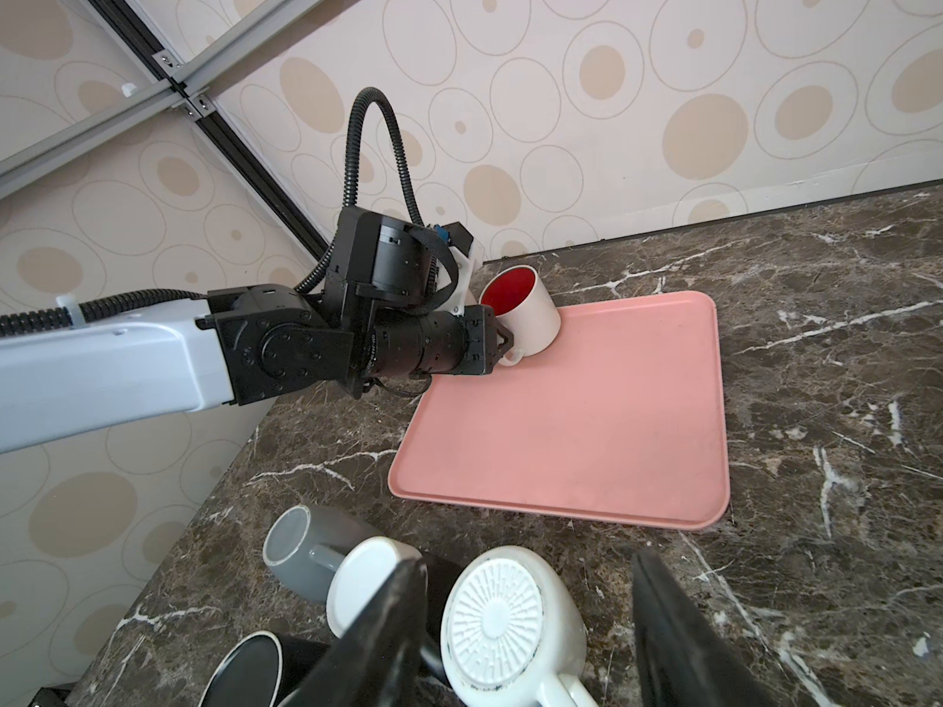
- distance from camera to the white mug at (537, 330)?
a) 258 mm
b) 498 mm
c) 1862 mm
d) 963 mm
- b
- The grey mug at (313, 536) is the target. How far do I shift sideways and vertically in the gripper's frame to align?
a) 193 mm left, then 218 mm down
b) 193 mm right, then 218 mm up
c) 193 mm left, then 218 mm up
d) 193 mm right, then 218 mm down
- a
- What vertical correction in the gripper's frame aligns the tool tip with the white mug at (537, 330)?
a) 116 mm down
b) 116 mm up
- a
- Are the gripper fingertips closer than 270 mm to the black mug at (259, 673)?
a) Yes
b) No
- b
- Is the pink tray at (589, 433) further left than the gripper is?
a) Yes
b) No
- b
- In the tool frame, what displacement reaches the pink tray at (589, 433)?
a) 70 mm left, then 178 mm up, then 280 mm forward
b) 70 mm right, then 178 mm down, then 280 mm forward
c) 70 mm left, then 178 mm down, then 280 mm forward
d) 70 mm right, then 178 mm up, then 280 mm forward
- b
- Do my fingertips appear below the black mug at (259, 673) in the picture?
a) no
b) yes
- a
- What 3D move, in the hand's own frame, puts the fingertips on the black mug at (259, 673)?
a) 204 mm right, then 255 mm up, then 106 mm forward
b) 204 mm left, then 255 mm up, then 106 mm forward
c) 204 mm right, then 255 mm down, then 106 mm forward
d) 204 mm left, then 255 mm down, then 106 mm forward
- d
